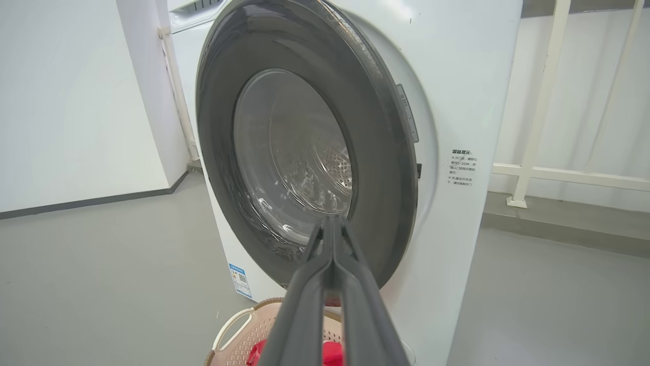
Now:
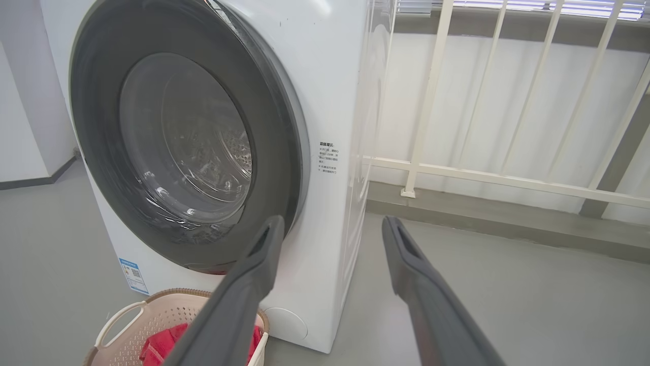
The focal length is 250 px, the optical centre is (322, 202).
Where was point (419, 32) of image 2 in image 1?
[529, 15]
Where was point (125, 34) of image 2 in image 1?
[247, 56]
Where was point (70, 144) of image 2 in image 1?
[184, 158]
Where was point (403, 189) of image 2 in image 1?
[510, 198]
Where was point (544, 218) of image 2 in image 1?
out of view
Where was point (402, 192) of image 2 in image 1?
[509, 201]
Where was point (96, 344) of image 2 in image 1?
[213, 348]
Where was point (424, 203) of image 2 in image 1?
[538, 214]
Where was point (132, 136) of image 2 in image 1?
[246, 152]
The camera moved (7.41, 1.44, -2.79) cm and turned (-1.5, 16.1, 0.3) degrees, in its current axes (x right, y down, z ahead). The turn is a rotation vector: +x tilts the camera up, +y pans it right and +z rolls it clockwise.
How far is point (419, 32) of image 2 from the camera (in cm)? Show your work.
In image 1: (529, 15)
Lens distortion: too large to triangulate
Estimated depth ≈ 111.4 cm
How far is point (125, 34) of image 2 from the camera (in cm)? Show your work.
In image 1: (247, 56)
Lens distortion: too large to triangulate
Estimated depth ≈ 36.5 cm
